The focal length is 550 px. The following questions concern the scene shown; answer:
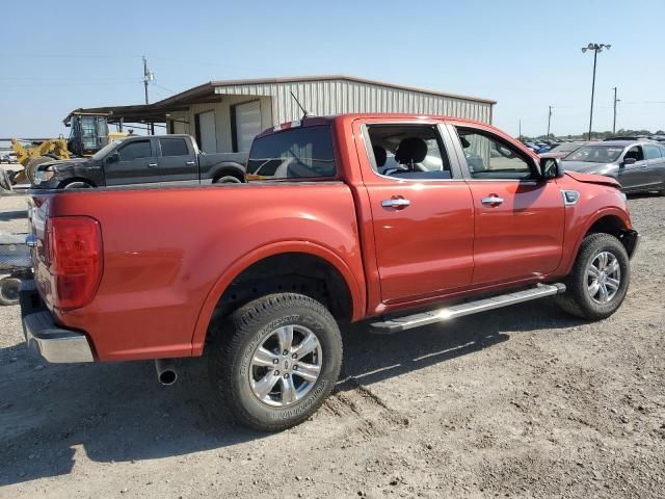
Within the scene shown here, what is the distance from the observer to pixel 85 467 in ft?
9.72

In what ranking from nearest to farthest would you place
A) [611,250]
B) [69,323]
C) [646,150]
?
[69,323] < [611,250] < [646,150]

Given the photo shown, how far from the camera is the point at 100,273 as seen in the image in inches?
107

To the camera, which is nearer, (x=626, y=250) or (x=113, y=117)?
(x=626, y=250)

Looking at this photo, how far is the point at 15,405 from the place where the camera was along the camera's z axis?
3.66 m

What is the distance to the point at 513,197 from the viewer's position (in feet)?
14.3

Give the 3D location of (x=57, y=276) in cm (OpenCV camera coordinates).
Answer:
(-134, 13, 267)

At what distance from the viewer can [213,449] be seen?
312 centimetres

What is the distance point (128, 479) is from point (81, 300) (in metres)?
0.97

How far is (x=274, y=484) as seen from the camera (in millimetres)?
2783

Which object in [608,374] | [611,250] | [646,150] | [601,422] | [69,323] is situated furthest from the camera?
[646,150]

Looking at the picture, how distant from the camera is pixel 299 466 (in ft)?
9.65

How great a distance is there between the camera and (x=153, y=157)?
43.9 ft

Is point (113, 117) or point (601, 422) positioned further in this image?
point (113, 117)

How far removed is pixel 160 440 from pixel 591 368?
307cm

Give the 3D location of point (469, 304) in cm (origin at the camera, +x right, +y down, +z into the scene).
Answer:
(105, 42, 420)

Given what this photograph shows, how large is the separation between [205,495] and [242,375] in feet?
2.14

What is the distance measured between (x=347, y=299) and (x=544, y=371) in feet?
5.38

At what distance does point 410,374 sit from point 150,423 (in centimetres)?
185

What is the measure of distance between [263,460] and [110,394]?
1431 mm

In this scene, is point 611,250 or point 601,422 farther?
point 611,250

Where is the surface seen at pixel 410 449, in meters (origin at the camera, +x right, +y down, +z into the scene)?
(0.44, 1.12, 3.06)

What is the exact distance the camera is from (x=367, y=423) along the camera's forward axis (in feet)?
11.0
